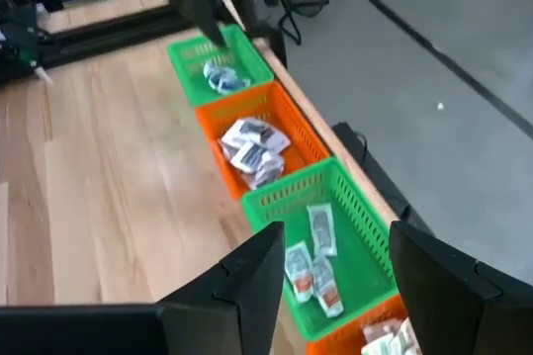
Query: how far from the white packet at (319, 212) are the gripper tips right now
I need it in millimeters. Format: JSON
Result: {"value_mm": 260}
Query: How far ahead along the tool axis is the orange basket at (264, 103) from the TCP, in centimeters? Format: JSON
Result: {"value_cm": 34.9}
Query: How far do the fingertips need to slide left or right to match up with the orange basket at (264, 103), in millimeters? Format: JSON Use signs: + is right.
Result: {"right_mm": -76}
